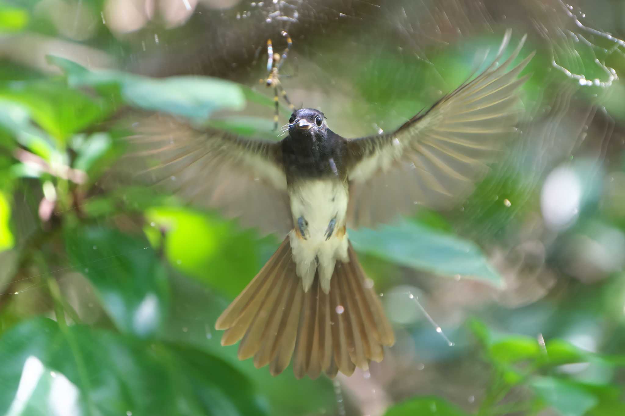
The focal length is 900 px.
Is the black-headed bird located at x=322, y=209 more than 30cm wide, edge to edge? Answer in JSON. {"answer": false}
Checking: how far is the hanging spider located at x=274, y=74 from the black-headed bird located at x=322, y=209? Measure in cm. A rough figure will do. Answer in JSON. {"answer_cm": 5}
